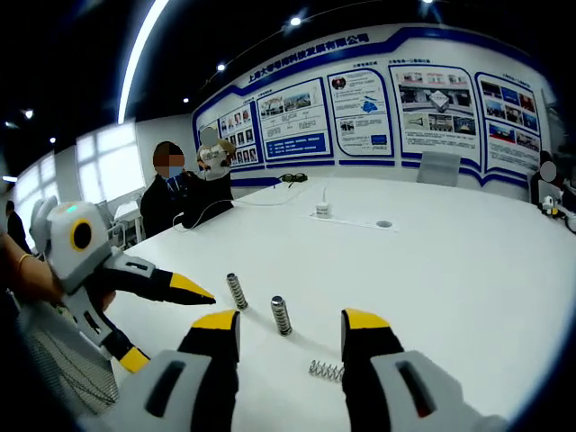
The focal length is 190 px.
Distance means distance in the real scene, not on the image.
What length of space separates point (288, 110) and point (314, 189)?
2048 millimetres

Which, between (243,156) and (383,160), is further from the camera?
(243,156)

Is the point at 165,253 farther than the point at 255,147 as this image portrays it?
No

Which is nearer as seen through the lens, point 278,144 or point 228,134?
point 278,144

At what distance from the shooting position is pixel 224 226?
57.6 centimetres

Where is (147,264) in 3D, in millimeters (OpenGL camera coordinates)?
(-148, -43, -150)

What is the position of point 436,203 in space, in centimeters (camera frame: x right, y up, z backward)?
(50.3, 6.5, -51.5)

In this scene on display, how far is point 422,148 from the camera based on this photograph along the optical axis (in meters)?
1.537

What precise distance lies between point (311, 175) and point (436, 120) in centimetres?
180.7

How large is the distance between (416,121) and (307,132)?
1.409 m

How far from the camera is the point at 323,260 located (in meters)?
0.338

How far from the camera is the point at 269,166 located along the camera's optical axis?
2.996 meters

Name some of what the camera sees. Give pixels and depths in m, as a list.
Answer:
- table [270,238]: 0.452 m
- loose spring [326,368]: 0.146 m

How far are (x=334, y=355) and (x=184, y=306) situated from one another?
239 millimetres

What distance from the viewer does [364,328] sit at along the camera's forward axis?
0.248ft

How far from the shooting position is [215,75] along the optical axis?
8.857 feet

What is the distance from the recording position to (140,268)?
143 millimetres

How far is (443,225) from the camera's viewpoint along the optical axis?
0.374m
